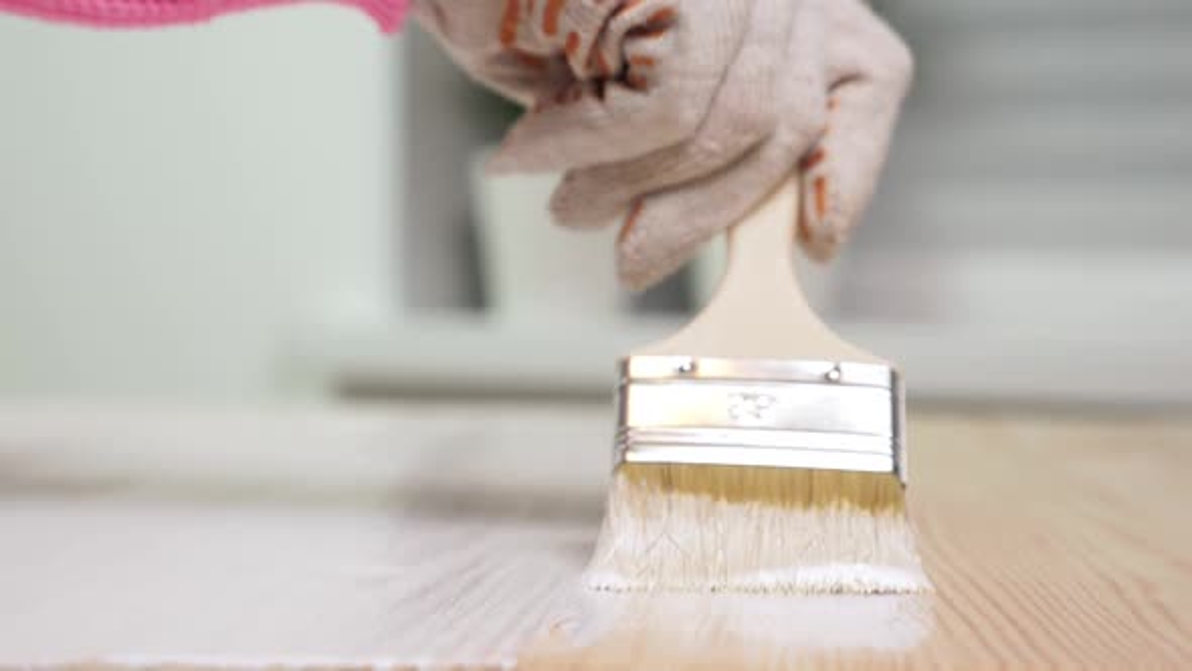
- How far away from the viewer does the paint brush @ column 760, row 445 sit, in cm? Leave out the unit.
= 51.2
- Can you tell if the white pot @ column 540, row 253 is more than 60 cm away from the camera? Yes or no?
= yes
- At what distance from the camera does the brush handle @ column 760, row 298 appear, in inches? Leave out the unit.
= 20.9
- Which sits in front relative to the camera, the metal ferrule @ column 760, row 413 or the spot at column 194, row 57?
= metal ferrule @ column 760, row 413
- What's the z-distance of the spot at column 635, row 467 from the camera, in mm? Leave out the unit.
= 514
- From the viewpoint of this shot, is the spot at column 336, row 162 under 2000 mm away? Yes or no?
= yes
